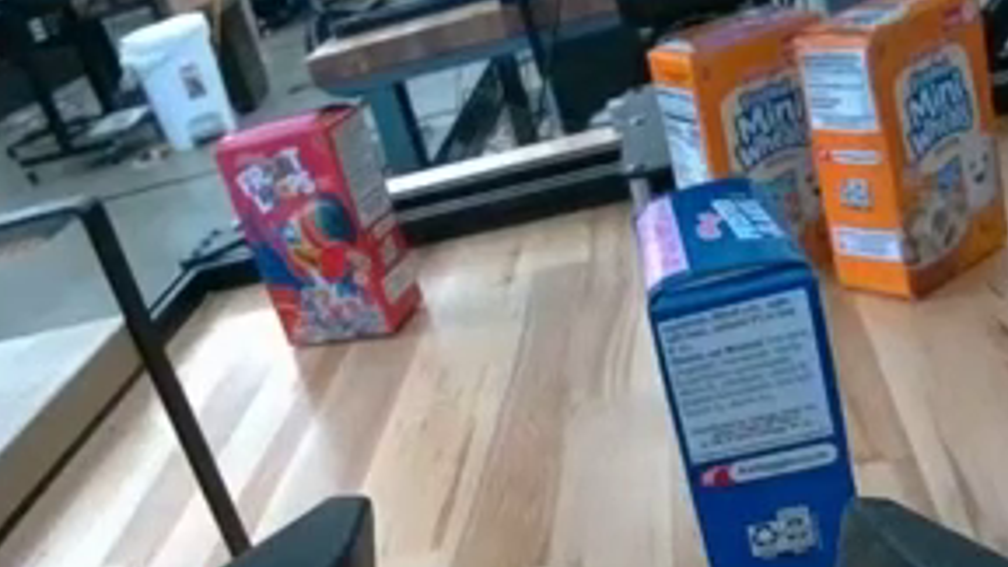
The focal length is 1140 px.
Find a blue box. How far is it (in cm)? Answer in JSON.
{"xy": [740, 334], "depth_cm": 27.9}
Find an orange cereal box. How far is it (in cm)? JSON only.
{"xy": [897, 78], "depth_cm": 47.2}
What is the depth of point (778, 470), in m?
0.295
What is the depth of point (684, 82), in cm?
52.0
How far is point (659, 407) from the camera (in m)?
0.484
